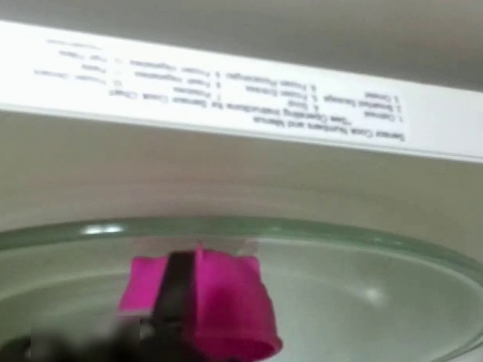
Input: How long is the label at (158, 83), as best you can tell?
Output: Roughly 12.1cm
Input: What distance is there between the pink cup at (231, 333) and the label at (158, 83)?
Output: Roughly 8.2cm
